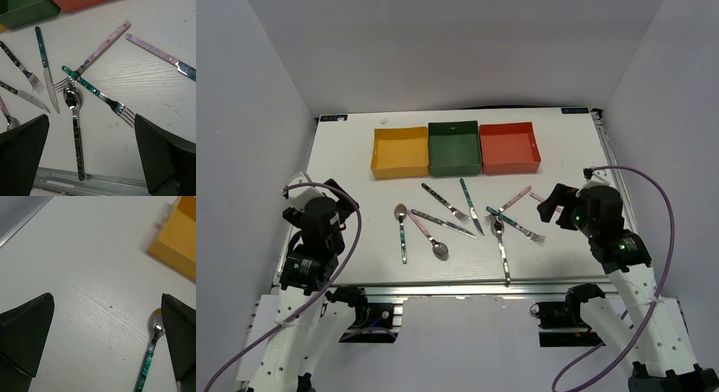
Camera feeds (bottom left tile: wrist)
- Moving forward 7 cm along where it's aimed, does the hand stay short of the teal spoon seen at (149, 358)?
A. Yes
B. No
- B
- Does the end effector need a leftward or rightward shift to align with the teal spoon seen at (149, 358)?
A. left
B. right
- B
